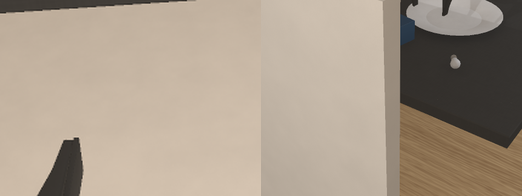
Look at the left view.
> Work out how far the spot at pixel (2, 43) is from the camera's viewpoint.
36.3 in
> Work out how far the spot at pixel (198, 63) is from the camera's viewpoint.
32.7 in
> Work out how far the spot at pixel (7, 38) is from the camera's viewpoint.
36.6 in
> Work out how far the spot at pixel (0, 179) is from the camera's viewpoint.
28.4 in
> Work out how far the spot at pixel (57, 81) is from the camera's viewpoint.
33.1 in
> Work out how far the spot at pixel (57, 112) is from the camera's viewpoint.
31.3 in
